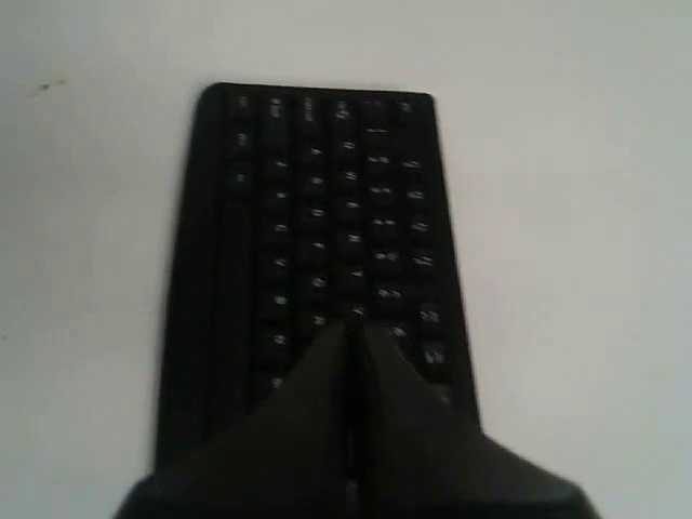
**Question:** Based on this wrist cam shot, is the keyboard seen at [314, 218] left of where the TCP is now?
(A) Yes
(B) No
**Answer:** A

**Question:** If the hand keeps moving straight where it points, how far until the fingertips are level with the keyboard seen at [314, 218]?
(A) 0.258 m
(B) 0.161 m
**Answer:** B

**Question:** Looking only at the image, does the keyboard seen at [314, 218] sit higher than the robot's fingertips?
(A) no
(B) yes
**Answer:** B

